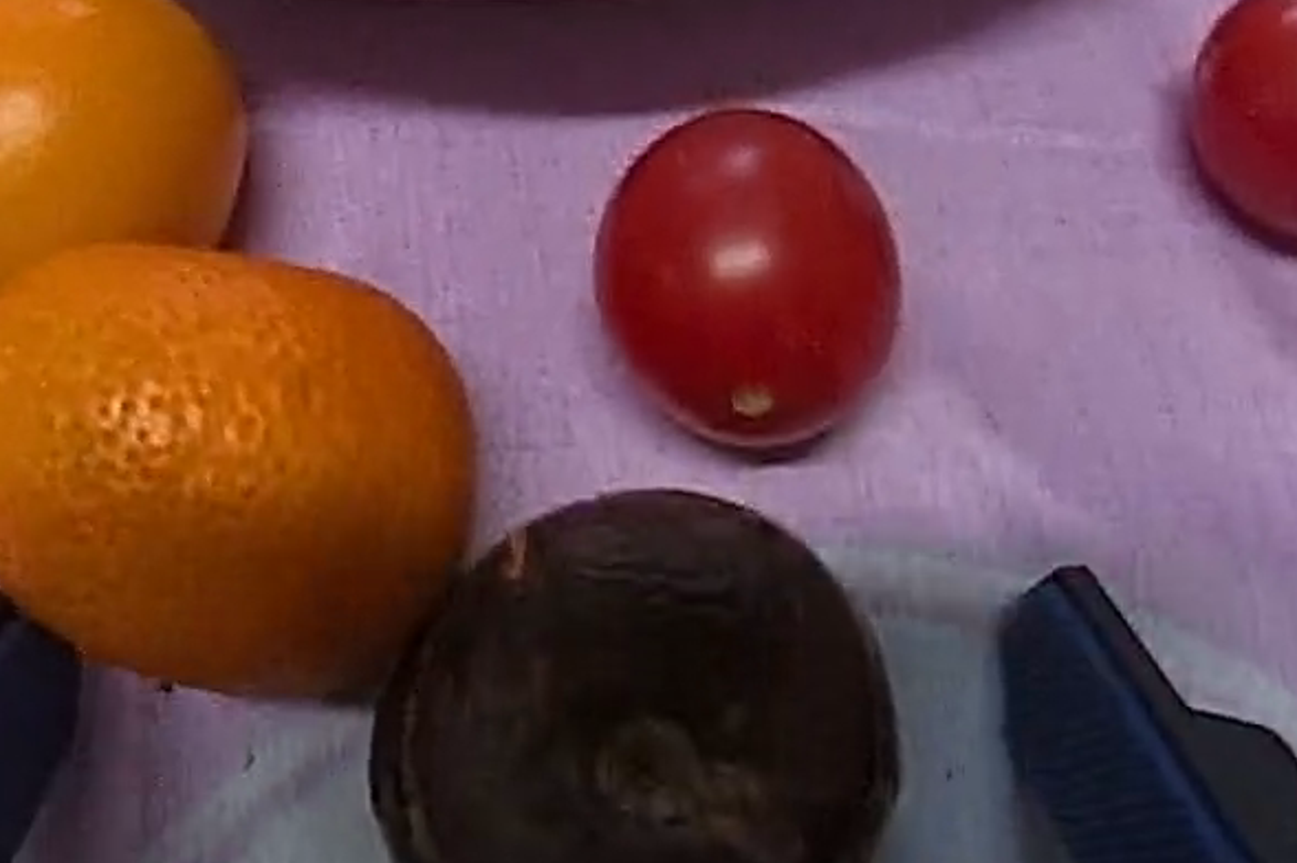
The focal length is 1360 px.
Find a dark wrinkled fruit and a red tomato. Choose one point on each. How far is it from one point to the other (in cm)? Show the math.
Dark wrinkled fruit: pixel (639, 738), depth ≈ 9.6 cm
Red tomato: pixel (749, 263), depth ≈ 11.3 cm
Gap in the image plane ≈ 3.7 cm
Depth gap = 11.3 − 9.6 = 1.7 cm
Distance = √(gap in the image plane² + depth gap²) = √(3.7² + 1.7²) = 4.1 cm
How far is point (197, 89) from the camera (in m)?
0.129
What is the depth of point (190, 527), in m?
0.093
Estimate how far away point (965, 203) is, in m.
0.144
